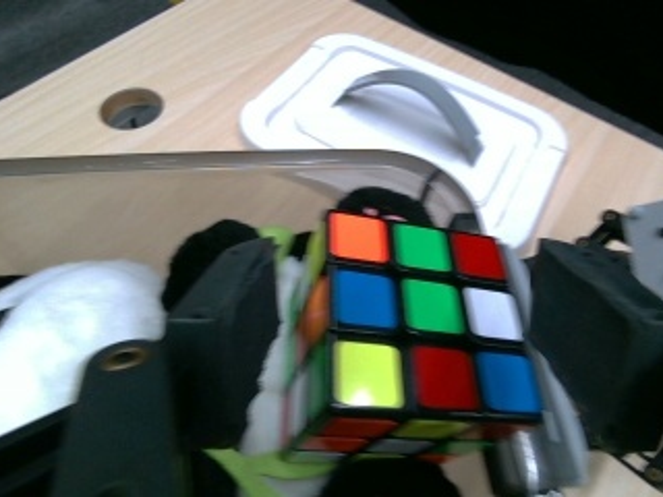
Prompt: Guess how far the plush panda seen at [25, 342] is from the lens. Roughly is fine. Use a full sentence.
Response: The camera's distance to the plush panda seen at [25, 342] comes out to 0.15 metres.

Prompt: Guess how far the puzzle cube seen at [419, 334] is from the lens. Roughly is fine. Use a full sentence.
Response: The camera's distance to the puzzle cube seen at [419, 334] comes out to 0.12 metres.

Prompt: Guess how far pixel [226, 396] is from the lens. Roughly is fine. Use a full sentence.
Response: The camera's distance to pixel [226, 396] comes out to 0.07 metres.

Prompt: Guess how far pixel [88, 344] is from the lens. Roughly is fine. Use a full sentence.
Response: The camera's distance to pixel [88, 344] comes out to 0.15 metres.

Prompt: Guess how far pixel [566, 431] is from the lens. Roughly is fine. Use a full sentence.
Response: The camera's distance to pixel [566, 431] comes out to 0.13 metres.

